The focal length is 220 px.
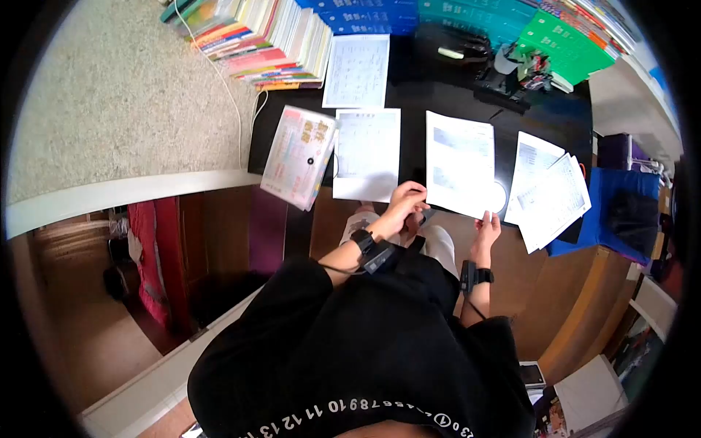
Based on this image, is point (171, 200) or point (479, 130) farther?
point (171, 200)

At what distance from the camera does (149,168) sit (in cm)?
42.8

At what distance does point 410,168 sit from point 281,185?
33.39 inches

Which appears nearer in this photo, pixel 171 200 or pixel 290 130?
pixel 290 130

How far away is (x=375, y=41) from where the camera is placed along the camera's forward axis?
0.592 metres

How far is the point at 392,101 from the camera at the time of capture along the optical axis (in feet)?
3.945

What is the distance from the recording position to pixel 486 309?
0.393 metres

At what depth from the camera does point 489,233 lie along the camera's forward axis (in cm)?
47.6

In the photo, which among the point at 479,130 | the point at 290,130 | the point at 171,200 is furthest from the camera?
the point at 171,200

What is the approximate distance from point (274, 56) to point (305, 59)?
9.2 centimetres

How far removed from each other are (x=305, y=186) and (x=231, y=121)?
0.378 metres

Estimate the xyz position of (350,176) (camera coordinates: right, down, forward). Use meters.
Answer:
(0.010, -0.116, 0.721)

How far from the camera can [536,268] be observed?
3.737ft

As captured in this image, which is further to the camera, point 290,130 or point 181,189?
point 290,130

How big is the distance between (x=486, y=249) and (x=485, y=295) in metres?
0.115

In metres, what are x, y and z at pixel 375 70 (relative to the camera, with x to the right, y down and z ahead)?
(0.093, -0.465, 0.627)

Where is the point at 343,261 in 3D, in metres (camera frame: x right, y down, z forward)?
(-0.009, 0.096, 0.426)

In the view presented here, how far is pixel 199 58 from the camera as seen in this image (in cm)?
45.0

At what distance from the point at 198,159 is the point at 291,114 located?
356mm

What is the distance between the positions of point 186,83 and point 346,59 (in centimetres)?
53.1

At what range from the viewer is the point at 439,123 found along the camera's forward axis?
1.871 ft

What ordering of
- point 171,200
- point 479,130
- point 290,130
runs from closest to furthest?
1. point 479,130
2. point 290,130
3. point 171,200

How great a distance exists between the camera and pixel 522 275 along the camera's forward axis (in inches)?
46.74
